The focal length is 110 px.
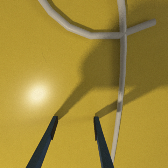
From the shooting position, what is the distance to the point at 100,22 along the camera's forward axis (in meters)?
0.11

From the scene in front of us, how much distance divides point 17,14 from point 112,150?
0.22 m

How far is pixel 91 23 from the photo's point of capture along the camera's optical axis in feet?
0.35

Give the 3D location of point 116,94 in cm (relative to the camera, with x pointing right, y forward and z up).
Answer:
(4.2, 13.8, -1.3)

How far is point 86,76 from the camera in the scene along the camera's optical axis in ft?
0.42

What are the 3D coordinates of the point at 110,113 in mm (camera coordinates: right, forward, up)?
(36, 149, -41)

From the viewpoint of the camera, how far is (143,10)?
10.3cm

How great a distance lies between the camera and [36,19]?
10.3cm

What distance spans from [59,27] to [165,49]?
0.12 metres

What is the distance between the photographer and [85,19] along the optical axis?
0.10 meters

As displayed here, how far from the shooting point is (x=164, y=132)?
0.544ft

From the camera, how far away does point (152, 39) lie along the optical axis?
11.4 cm

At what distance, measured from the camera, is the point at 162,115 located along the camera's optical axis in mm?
153

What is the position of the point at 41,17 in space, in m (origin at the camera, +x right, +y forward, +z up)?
(-0.041, 0.102, 0.065)
